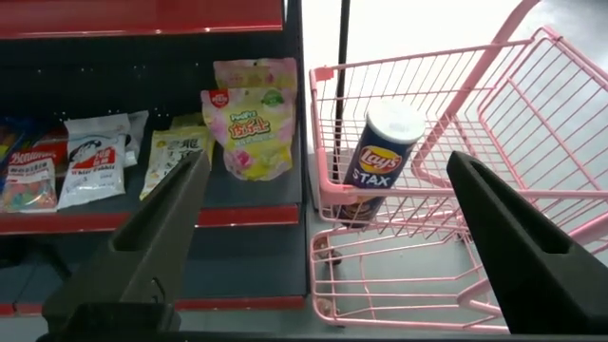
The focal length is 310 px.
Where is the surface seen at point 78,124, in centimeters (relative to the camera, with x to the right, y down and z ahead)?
(-51.9, -10.8, 72.2)

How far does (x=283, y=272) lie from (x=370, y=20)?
2.04 meters

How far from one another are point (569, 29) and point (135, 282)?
311.8cm

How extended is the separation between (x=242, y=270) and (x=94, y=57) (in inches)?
26.80

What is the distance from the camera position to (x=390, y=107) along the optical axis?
363 mm

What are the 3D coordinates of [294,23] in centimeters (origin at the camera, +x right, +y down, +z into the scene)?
(-1.6, -30.9, 64.7)

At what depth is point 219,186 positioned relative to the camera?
2.222ft

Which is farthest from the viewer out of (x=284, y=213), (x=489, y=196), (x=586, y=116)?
(x=586, y=116)

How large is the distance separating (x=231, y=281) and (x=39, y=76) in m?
0.72

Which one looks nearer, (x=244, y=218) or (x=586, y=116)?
(x=244, y=218)

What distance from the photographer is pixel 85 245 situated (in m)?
1.02

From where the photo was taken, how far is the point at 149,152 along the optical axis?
0.73 m

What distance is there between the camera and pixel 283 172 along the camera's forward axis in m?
0.69

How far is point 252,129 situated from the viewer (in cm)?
60.3

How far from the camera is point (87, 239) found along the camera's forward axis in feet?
3.40

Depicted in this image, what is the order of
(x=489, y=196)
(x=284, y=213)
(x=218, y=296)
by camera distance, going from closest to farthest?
(x=489, y=196) < (x=284, y=213) < (x=218, y=296)

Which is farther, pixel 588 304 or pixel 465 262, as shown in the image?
pixel 465 262

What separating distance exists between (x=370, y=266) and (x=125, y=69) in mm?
946

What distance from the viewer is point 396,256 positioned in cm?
112.1

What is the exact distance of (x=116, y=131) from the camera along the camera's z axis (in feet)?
2.39

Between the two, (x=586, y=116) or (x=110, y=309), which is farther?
(x=586, y=116)

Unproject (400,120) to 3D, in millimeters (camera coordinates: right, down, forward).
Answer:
(112, -58, 353)

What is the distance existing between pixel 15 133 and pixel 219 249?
60.7 centimetres
